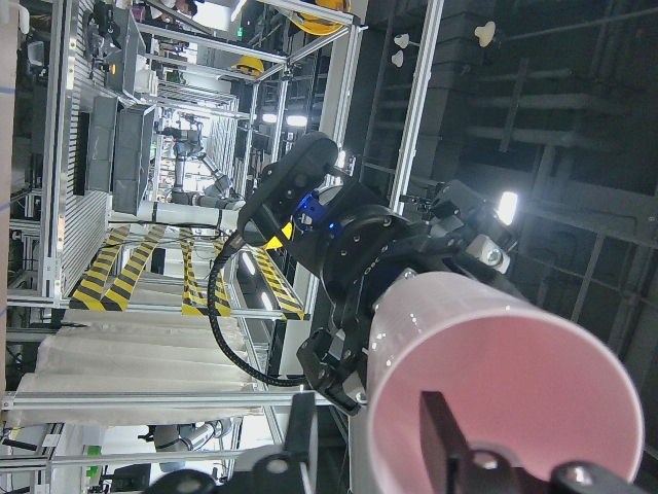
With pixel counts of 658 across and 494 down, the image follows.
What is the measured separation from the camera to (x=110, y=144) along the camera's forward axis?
1.775 m

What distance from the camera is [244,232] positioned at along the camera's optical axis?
12.66 inches

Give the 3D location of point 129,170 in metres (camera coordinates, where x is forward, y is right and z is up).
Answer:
(1.838, -0.782, 0.303)

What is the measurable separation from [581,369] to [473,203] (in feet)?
0.385

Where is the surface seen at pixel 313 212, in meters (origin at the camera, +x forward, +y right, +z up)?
(0.319, -0.013, 0.024)

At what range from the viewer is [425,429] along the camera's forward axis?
0.491 ft

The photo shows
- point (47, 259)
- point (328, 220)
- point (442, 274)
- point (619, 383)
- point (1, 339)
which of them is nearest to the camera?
point (619, 383)

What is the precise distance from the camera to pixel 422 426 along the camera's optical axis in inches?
6.13

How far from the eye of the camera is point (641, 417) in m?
0.139

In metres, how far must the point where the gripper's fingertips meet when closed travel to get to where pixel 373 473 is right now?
0.019

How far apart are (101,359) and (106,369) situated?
0.233ft

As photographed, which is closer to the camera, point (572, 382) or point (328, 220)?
point (572, 382)

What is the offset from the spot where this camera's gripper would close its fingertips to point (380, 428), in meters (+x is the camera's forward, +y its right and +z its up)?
(0.025, 0.007, -0.012)

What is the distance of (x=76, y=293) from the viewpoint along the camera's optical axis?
71.08 inches

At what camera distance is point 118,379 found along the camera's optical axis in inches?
98.89

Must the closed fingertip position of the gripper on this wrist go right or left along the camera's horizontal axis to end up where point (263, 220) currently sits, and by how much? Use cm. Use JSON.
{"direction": "left", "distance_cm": 5.7}

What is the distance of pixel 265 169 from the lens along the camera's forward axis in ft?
1.040

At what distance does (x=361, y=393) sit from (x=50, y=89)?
1.677m

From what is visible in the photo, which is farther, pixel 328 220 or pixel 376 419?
pixel 328 220

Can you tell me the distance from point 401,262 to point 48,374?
2.697 m

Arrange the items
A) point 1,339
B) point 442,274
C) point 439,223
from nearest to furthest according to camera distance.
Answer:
point 442,274 → point 439,223 → point 1,339

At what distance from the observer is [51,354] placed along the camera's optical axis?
253.3 cm

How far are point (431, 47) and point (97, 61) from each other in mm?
1270

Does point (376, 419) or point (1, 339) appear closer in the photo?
point (376, 419)

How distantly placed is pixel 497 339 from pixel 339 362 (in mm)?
97

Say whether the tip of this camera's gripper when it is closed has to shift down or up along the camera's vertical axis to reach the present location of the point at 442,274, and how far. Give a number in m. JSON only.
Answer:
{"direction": "up", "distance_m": 0.046}

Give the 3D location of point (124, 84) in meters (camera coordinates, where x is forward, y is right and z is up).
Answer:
(2.112, -0.918, 0.727)
